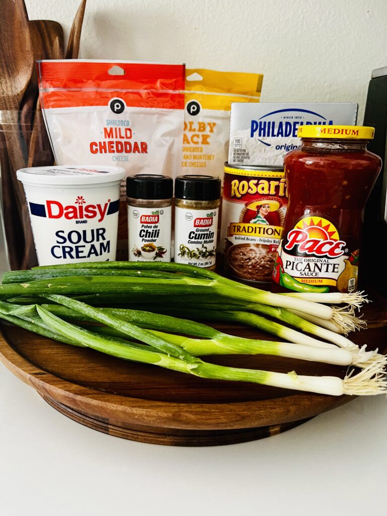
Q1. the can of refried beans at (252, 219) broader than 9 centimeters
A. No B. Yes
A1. A

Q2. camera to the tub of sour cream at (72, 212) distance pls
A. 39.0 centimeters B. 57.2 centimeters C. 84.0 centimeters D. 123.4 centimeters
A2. B

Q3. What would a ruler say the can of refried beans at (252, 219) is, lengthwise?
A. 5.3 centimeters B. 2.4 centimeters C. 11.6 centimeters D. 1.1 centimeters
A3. C

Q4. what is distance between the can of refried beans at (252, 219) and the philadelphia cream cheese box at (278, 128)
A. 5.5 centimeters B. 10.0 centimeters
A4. B

